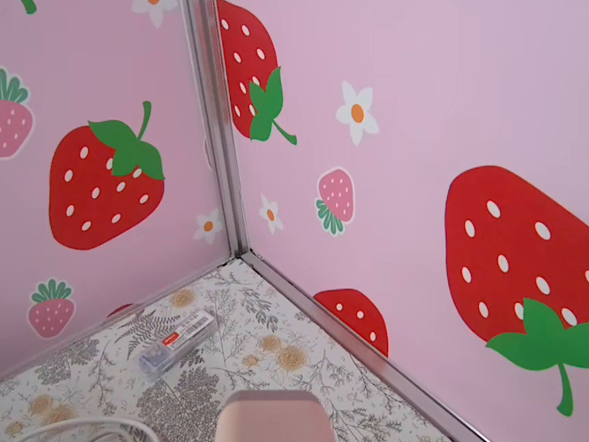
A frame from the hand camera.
What distance is the surface at column 346, row 180 from the camera at? A rough figure will do.
=> 22 inches
Camera-to-surface at column 212, row 95 range? A rough figure will do.
=> 28 inches
How far is the surface at column 221, row 292 from me, looking through this camera? A rough figure will do.
=> 28 inches
What's the camera's distance to the surface at column 391, row 402? A rough figure will do.
=> 21 inches
What's the depth of the surface at column 24, row 197 in this frame? A rough figure will do.
=> 24 inches
